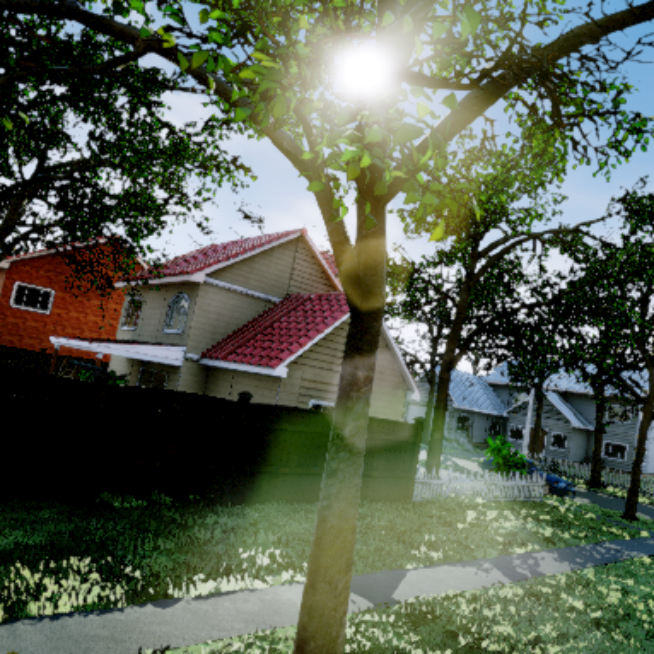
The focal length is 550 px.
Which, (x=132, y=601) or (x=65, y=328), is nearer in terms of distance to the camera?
(x=132, y=601)

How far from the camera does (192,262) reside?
2431cm

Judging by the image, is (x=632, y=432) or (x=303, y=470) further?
(x=632, y=432)

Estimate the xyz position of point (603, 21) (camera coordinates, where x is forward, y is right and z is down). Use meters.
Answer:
(4.98, 2.64, -2.90)

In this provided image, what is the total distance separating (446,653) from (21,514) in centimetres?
693

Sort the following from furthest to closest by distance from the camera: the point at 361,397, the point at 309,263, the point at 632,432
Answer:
1. the point at 632,432
2. the point at 309,263
3. the point at 361,397

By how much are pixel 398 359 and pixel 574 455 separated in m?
29.6

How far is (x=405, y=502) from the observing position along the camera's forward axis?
51.6 ft

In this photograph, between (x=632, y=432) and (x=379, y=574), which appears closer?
(x=379, y=574)

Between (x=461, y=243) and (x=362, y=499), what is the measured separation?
7.78 m

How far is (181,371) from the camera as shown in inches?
834

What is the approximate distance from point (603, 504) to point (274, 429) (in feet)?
63.4

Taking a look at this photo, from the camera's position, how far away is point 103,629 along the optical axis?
6385mm

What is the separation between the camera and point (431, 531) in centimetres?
1296

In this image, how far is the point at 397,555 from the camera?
34.9 feet

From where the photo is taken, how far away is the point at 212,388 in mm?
21324

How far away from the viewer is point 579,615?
29.6 feet

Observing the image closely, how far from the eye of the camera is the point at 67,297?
33.9 m

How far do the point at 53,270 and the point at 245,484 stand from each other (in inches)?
1018

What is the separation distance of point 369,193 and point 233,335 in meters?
16.5

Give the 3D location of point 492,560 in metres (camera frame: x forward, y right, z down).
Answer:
(11.57, 3.64, 5.09)

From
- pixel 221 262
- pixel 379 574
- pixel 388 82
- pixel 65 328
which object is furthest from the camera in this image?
pixel 65 328

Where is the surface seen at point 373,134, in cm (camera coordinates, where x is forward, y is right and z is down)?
(245, 22, -86)
